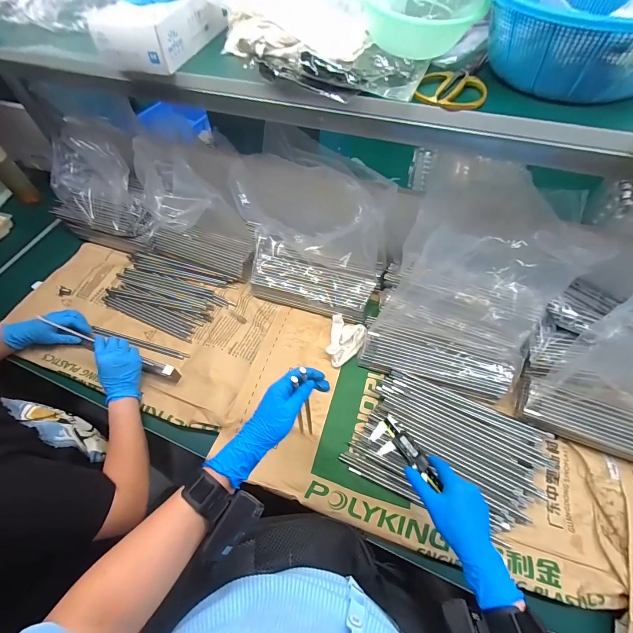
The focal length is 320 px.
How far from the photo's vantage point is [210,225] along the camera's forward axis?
820 mm

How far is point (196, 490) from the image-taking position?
1.121 ft

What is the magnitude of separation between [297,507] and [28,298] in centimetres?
88.0

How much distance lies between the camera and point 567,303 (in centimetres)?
67.5

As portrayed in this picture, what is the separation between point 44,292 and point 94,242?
0.20 metres

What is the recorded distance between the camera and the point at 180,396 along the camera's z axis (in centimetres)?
67.6

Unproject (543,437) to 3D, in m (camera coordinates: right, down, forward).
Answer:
(0.439, 0.239, 0.646)

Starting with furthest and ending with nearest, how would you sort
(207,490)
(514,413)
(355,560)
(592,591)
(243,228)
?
(243,228) → (514,413) → (592,591) → (355,560) → (207,490)

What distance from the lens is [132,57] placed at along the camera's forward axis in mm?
518

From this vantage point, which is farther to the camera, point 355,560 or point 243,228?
point 243,228

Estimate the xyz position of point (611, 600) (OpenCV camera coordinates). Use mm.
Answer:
(440, 427, 488)

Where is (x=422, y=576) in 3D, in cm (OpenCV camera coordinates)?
(19.4, 48.0, 57.9)

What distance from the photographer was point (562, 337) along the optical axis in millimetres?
673

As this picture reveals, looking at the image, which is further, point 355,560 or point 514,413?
point 514,413

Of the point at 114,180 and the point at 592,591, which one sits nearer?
the point at 592,591

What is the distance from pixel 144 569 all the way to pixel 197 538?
5.5 centimetres

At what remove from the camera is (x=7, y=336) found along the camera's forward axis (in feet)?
2.30

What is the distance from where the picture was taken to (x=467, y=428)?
0.63m

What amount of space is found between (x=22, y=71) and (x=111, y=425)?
0.88 metres

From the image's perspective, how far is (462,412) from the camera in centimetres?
64.0

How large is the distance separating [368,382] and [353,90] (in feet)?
1.67

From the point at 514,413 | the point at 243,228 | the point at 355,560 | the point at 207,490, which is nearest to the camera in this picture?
the point at 207,490

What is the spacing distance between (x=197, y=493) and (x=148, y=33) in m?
0.64
